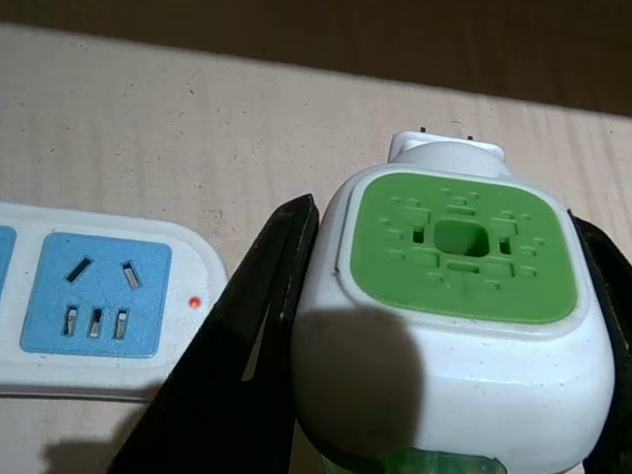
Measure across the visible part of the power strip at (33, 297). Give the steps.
Physical span ≈ 5.5 cm
Edge pixels: (30, 395), (36, 206)
Apparent span = √((36 - 30)² + (395 - 206)²) = 189 px
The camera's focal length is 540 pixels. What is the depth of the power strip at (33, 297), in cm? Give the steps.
Depth = focal length × physical span / apparent span = 540 × 5.5 / 189 = 15.7 cm
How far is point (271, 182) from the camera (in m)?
0.22
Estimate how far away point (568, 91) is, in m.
0.28
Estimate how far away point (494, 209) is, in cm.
9.6
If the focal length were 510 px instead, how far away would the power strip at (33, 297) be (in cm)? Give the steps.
Depth = focal length × physical span / apparent span = 510 × 5.5 / 189 = 14.8 cm
